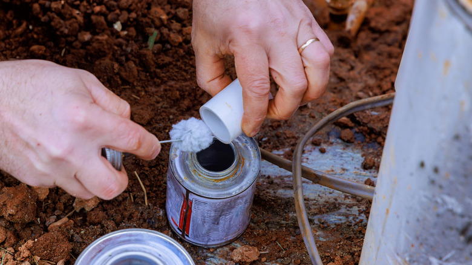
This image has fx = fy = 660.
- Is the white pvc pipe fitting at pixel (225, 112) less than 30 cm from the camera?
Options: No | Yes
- No
